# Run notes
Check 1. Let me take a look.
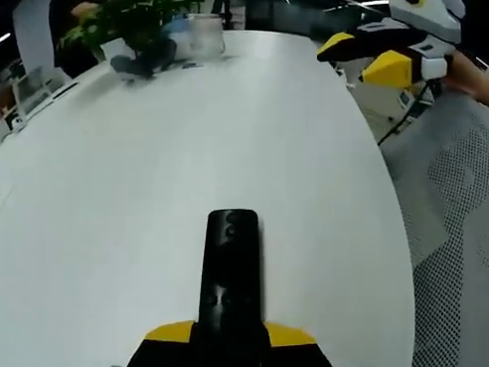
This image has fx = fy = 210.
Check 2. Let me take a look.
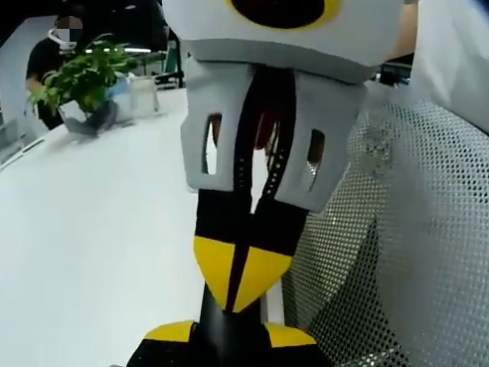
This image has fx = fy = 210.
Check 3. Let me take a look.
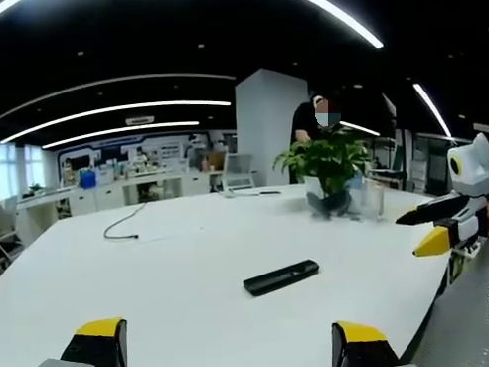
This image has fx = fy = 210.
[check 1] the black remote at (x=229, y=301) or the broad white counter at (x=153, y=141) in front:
The black remote
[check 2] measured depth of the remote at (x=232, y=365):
2.8 inches
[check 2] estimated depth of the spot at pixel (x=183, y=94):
43.4 inches
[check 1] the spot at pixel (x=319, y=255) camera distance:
5.7 inches
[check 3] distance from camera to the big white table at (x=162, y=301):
11.1 inches
